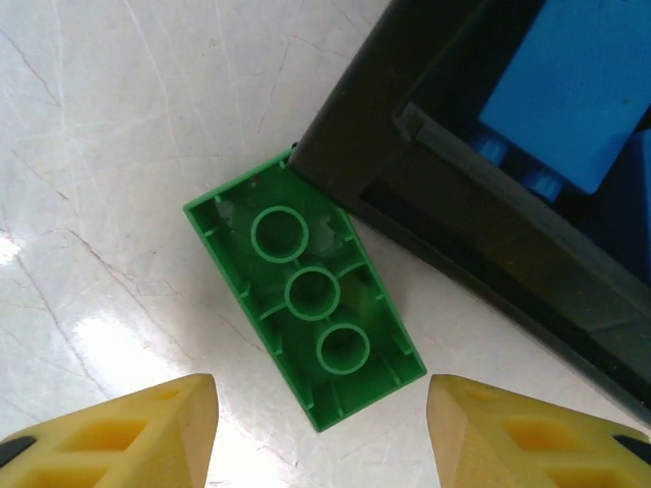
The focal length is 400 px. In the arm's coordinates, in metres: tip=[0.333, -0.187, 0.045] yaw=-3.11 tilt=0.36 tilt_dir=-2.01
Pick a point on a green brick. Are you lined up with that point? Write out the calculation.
Green brick: at (288, 251)
Where the gripper would land: (316, 377)
Gap right in the picture ≈ -0.007 m
Gap up in the picture ≈ 0.033 m
Picture right, in the arm's axes = (cos(yaw), sin(yaw)) = (cos(-3.11), sin(-3.11)) = (-1.000, -0.032)
Picture up, in the arm's axes = (-sin(yaw), cos(yaw)) = (0.032, -1.000)
Move = gap right · picture right + gap up · picture up = -0.007 · (-1.000, -0.032) + 0.033 · (0.032, -1.000) = (0.008, -0.033) m
Goal = tip + move = (0.333, -0.187) + (0.008, -0.033) = (0.341, -0.220) m
Distance to move = √(0.008² + (-0.033)²) = 0.034 m
Lined up (within 0.02 m)? 0.034 ≥ 0.02, so no
